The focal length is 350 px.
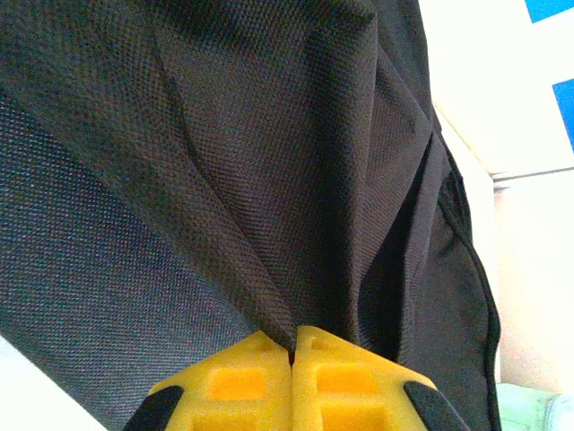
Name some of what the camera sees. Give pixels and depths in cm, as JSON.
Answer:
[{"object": "backpack cloth", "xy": [269, 296], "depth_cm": 8.5}]

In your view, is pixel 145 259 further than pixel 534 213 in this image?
No

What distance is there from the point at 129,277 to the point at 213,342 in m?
0.035

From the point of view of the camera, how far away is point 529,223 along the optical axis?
0.704 metres

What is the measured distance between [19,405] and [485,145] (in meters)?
0.720

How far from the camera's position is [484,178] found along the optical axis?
26.05 inches

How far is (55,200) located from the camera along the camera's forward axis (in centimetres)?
9.3

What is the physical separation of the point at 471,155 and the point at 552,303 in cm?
31.5

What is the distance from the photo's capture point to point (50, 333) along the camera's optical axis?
9.2 centimetres

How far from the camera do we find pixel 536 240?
0.687 metres

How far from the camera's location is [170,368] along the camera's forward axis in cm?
11.1

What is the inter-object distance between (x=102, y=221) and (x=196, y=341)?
48mm

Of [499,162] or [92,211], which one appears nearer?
[92,211]

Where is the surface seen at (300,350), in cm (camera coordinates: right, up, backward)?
(0.3, -3.0, -7.7)

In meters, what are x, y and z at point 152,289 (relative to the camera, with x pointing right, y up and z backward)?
(-0.042, -0.024, -0.109)

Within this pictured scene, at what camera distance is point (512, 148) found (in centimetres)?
64.2

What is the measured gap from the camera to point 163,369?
0.361ft

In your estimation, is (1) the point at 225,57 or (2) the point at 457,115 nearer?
(1) the point at 225,57
